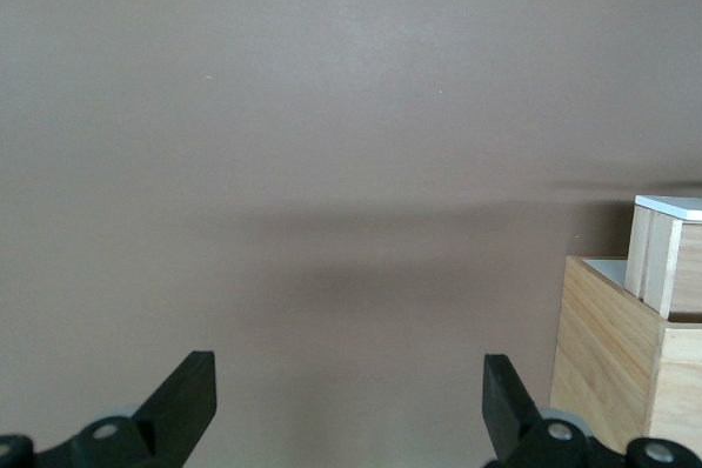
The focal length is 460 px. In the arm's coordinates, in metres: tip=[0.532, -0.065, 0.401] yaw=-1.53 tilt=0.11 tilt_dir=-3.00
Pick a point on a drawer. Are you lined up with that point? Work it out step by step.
Drawer: at (694, 255)
Spot straight below the gripper: (367, 175)
Error right in the image ≈ 0.313 m
Error up in the image ≈ -0.060 m
Image right, in the arm's axes = (cos(yaw), sin(yaw)) = (cos(-1.53), sin(-1.53)) = (0.041, -0.999)
Image up, in the arm's axes = (-sin(yaw), cos(yaw)) = (0.999, 0.041)
Move = error right · image right + error up · image up = 0.313 · (0.041, -0.999) + (-0.060) · (0.999, 0.041) = (-0.047, -0.315) m
New position = tip + move = (0.532, -0.065) + (-0.047, -0.315) = (0.485, -0.380) m
Distance to move = √((-0.047)² + (-0.315)²) = 0.318 m
Lined up (within 0.02 m)? 0.318 ≥ 0.02, so no
